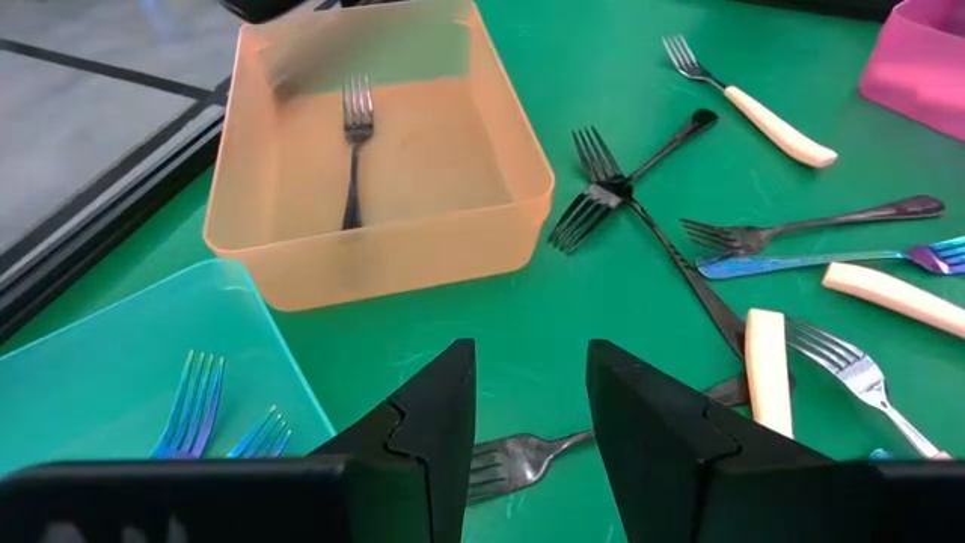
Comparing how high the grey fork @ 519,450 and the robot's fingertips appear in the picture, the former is lower.
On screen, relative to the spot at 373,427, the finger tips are higher.
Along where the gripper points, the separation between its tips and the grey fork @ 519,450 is 4.0 inches.
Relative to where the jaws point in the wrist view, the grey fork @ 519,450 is 4.3 inches down.
